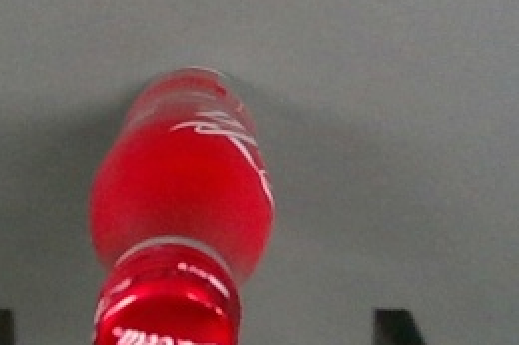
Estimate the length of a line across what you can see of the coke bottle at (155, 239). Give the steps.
Real size ≈ 4.4 cm
Endpoints: (92, 239), (266, 239)
Size in the image = 266 - 92 = 174 px
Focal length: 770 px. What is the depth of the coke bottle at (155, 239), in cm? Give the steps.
Depth = focal length · real size / size in the image = 770 · 4.4 / 174 = 19.5 cm
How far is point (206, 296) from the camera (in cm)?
14.0
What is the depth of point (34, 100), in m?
0.319
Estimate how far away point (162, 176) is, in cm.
18.9
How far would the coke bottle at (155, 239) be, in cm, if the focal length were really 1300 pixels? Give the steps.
Depth = focal length · real size / size in the image = 1300 · 4.4 / 174 = 32.9 cm
